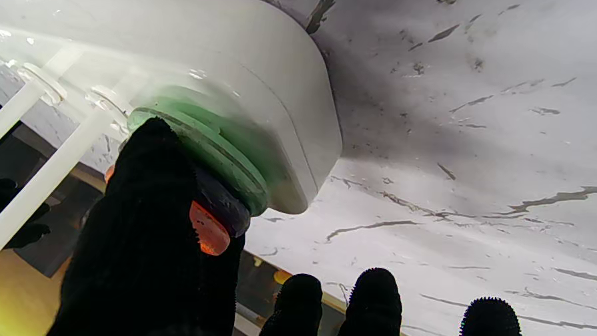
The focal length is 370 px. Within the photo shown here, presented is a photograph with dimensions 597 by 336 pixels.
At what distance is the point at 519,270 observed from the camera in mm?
165

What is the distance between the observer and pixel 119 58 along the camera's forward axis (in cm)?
12.0

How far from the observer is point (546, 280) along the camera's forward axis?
161mm

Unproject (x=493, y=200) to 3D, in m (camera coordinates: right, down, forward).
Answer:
(0.070, 0.012, 0.136)

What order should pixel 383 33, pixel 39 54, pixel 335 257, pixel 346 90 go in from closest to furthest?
pixel 383 33 < pixel 346 90 < pixel 39 54 < pixel 335 257

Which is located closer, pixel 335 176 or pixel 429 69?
pixel 429 69

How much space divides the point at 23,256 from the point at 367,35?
115.3 cm

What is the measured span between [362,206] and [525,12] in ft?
0.423

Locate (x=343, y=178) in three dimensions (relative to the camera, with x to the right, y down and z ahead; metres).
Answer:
(0.022, 0.006, 0.183)

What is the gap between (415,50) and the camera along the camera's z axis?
10.2 cm

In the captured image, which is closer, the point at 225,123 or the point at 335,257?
the point at 225,123

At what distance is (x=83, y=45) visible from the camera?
0.128m

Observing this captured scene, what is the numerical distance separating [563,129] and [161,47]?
114 mm

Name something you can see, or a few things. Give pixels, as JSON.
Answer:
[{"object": "orange ring", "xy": [207, 230]}, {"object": "green ring", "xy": [219, 143]}]

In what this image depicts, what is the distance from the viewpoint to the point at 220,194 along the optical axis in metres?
0.118

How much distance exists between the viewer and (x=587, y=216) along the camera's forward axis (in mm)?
119

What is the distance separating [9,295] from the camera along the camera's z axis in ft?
2.851

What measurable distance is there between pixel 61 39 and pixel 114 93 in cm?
2.7
